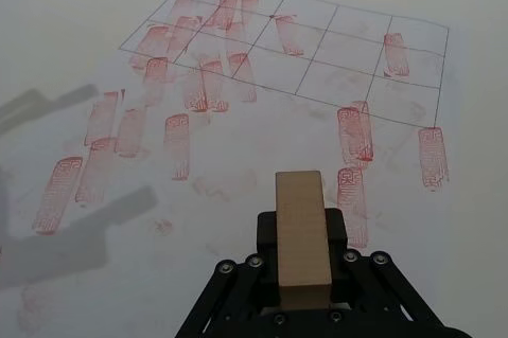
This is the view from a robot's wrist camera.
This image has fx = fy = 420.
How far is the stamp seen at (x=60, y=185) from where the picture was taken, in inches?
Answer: 8.1 inches.
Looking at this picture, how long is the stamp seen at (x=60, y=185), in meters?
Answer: 0.041 meters.
